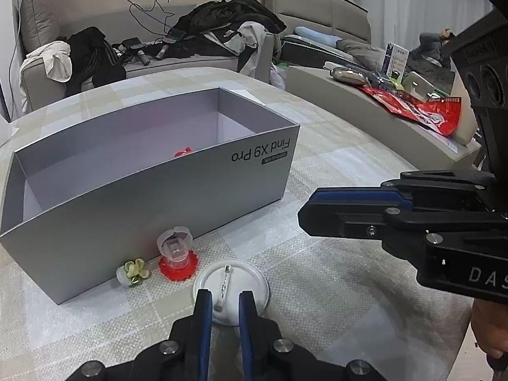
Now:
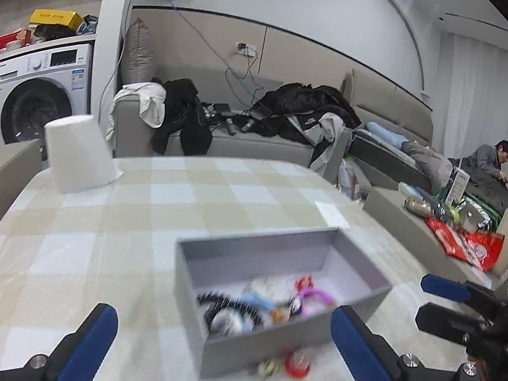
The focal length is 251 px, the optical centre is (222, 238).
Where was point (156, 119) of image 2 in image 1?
[64, 73]
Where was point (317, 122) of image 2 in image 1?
[236, 32]
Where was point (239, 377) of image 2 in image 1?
[100, 292]
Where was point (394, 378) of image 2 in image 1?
on the gripper
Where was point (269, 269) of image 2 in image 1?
[141, 156]
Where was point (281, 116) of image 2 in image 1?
[197, 35]
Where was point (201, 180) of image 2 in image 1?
[93, 105]
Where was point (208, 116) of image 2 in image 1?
[120, 54]
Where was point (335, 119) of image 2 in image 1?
[255, 26]
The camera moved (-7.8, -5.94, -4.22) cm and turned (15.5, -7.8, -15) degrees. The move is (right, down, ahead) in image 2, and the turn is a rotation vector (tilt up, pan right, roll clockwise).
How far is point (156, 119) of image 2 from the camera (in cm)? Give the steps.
Same point in image 1: (64, 73)
Lens distortion: too large to triangulate
Depth by eye ≈ 101.6 cm
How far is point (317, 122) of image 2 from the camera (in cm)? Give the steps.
Same point in image 1: (236, 32)
Lens distortion: too large to triangulate
Depth by eye ≈ 129.6 cm
